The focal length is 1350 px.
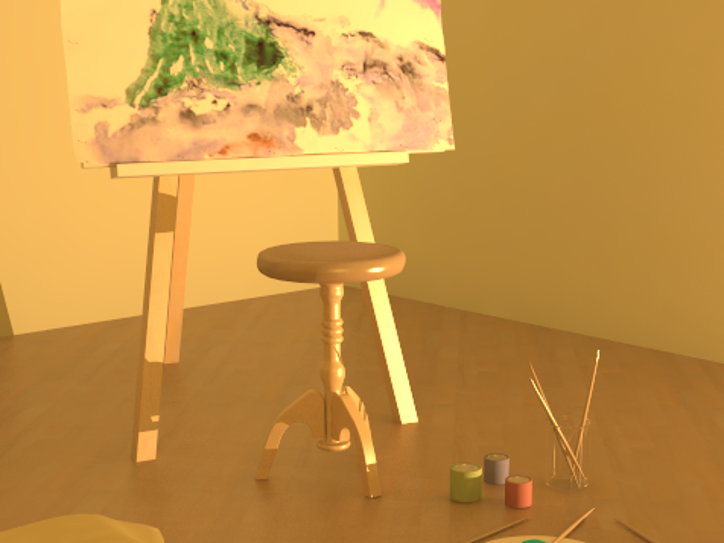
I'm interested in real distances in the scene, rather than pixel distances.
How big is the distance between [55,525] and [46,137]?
3322 millimetres

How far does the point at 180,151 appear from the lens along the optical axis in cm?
339

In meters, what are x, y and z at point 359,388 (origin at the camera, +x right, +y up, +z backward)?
(-0.01, -0.35, -4.07)

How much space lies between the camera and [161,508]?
120 inches

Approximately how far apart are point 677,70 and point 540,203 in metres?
0.76

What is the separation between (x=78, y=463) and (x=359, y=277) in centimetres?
92

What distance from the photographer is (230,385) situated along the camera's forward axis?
13.5ft

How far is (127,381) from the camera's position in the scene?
4.19m

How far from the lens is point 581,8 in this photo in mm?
4634

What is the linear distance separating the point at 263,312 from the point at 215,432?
1632 mm

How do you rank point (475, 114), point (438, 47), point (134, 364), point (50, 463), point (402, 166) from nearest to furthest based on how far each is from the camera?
point (50, 463) < point (438, 47) < point (134, 364) < point (475, 114) < point (402, 166)

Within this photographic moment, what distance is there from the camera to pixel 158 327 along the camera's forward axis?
342 centimetres

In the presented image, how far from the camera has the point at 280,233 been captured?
559 cm

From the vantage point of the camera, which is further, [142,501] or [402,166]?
[402,166]

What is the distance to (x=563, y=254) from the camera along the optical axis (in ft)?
15.8

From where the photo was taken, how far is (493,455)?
3217 millimetres

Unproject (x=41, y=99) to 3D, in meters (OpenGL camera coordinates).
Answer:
(-1.14, 0.61, -4.83)

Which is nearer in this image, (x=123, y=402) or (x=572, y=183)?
(x=123, y=402)

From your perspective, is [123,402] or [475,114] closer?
[123,402]

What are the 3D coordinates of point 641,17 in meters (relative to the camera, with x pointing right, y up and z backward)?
(0.92, 0.84, -4.45)

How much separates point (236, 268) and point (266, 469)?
231 centimetres

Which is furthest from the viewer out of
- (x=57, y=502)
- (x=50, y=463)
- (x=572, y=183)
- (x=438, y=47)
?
(x=572, y=183)

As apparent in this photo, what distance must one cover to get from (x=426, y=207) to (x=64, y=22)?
2296 millimetres
